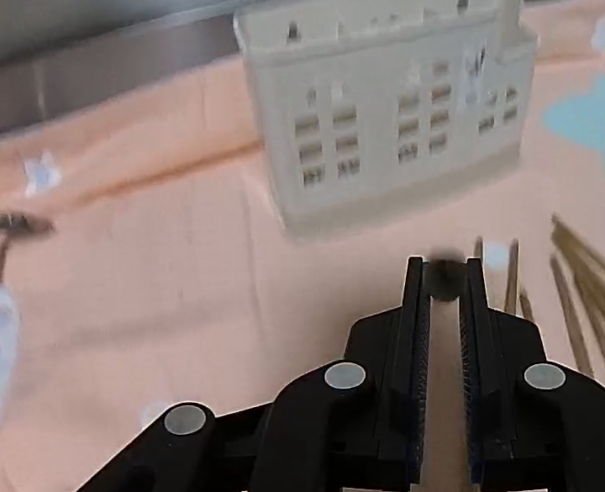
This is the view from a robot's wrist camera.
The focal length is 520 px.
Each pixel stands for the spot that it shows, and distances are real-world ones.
What distance is there between the spot at pixel <305, 258> and the spot at pixel <208, 161>? Answer: The distance is about 0.127 m.
Using depth, how far is the spot at pixel <70, 395> from the spot at pixel <226, 285>? Answer: Estimated: 0.128 m.
what is distance of the spot at pixel <427, 132> to the camera Answer: Estimated at 0.310 m.
The spot at pixel <226, 285> is how far from the camera? Answer: 0.335 m, roughly.
Let me know the depth of the spot at pixel <318, 293>. Answer: 0.322 m from the camera.
distance camera the spot at pixel <208, 161> Answer: 0.410 m from the camera.
Verify: the spot at pixel <70, 395> has smaller depth from the camera than the spot at pixel <41, 118>. (Y/N) Answer: Y
The spot at pixel <318, 293> from the spot at pixel <427, 132>, distance? Answer: Approximately 0.121 m.
